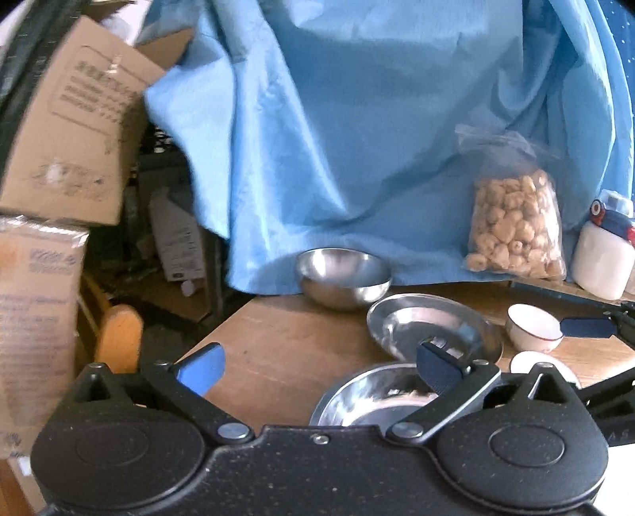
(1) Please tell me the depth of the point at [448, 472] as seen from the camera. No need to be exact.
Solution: 4 cm.
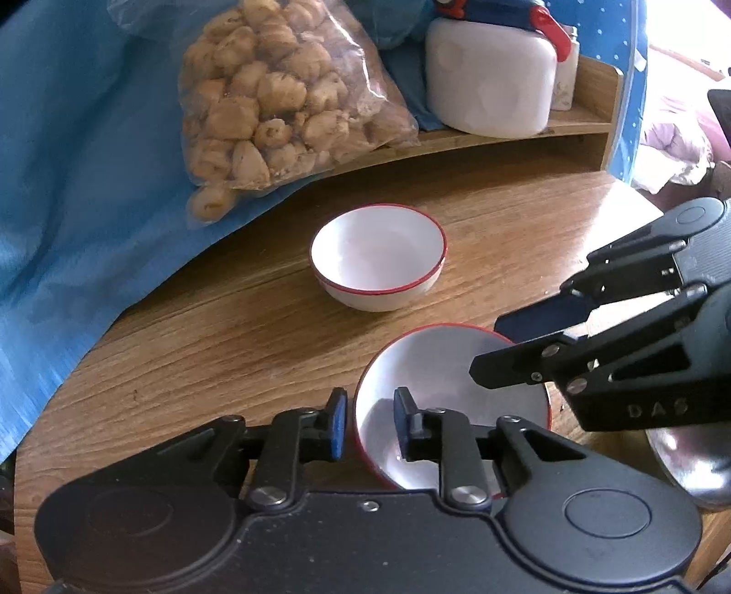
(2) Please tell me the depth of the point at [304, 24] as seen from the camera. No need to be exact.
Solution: 15 cm.
